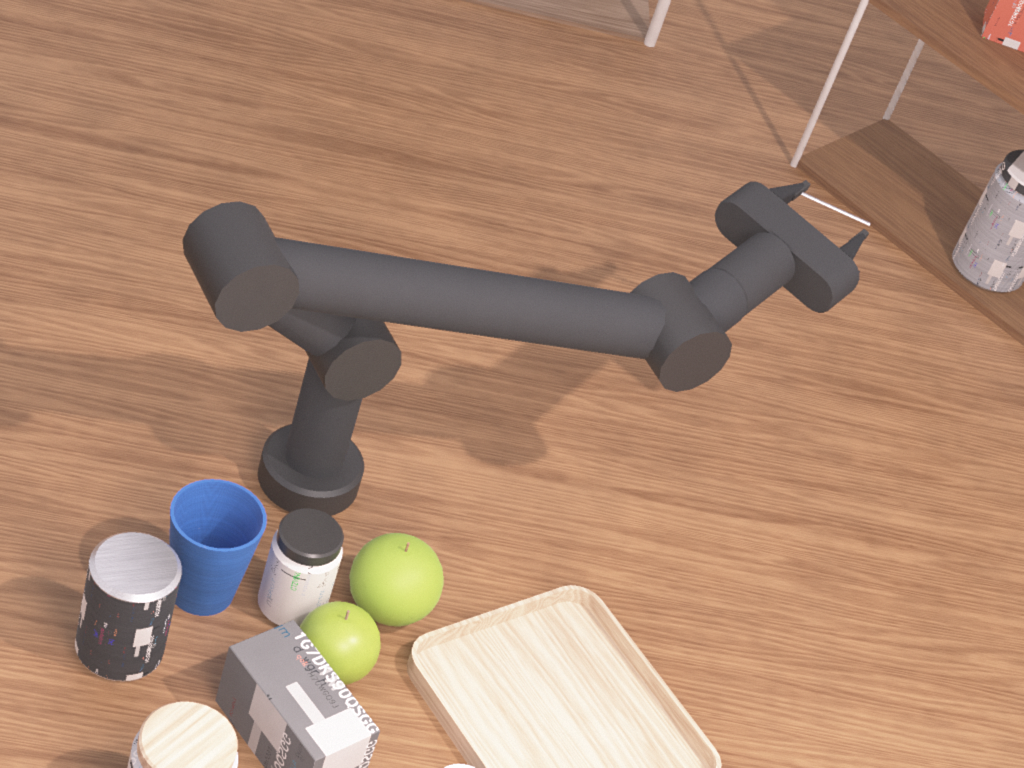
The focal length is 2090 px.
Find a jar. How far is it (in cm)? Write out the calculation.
Location: (300, 565)
Opposite edges: (287, 621), (316, 510)
Span in the image = √((316 - 287)² + (621 - 510)²) = 115 px
Actual span ≈ 10.0 cm
Distance from the camera = focal length · actual span / span in the image = 2090 · 10.0 / 115 = 181.7 cm
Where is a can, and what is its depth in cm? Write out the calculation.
Location: (127, 606)
Opposite edges: (113, 679), (142, 533)
Span in the image = √((142 - 113)² + (679 - 533)²) = 149 px
Actual span ≈ 12.5 cm
Distance from the camera = focal length · actual span / span in the image = 2090 · 12.5 / 149 = 175.3 cm
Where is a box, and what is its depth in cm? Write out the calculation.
Location: (293, 704)
Opposite edges: (248, 745), (337, 676)
Span in the image = √((337 - 248)² + (745 - 676)²) = 113 px
Actual span ≈ 9.5 cm
Distance from the camera = focal length · actual span / span in the image = 2090 · 9.5 / 113 = 175.7 cm
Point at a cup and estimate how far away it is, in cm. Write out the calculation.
Location: (214, 526)
Opposite edges: (215, 613), (219, 480)
Span in the image = √((219 - 215)² + (613 - 480)²) = 133 px
Actual span ≈ 11.5 cm
Distance from the camera = focal length · actual span / span in the image = 2090 · 11.5 / 133 = 180.7 cm
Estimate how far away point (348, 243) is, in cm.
220.9
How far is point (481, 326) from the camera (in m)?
1.764
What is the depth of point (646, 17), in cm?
267.5
